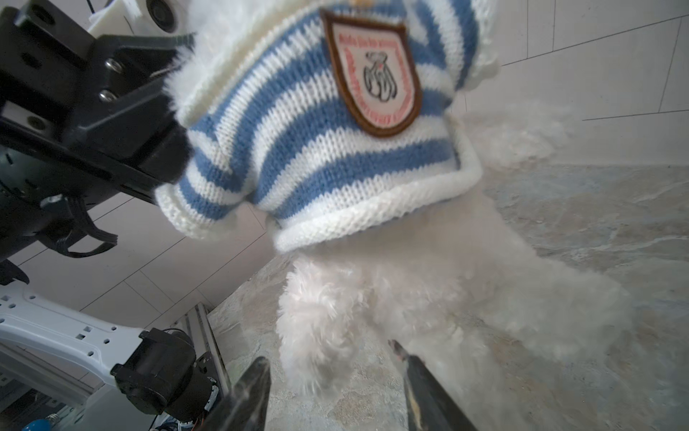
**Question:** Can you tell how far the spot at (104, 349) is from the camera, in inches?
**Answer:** Somewhere near 12.5 in.

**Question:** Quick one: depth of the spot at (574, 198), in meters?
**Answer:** 0.415 m from the camera.

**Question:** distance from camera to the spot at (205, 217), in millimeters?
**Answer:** 110 mm from the camera.

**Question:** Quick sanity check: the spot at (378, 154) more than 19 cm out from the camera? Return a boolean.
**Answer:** False

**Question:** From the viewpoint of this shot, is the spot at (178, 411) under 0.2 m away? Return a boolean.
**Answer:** False

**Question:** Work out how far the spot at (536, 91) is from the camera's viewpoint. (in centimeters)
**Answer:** The spot at (536, 91) sits about 47.7 cm away.

